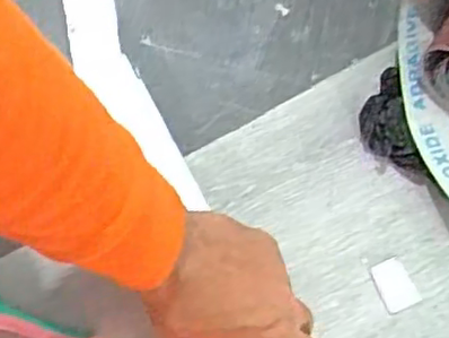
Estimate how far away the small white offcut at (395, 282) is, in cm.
51.2
